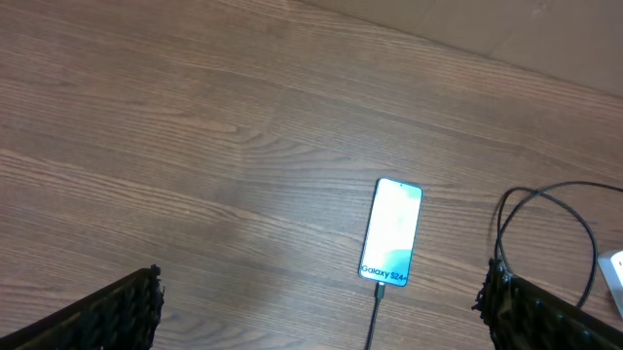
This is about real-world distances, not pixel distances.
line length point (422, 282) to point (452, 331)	8 cm
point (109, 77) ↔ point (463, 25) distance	58 cm
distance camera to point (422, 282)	49 cm
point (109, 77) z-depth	49 cm
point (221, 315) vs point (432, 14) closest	point (221, 315)
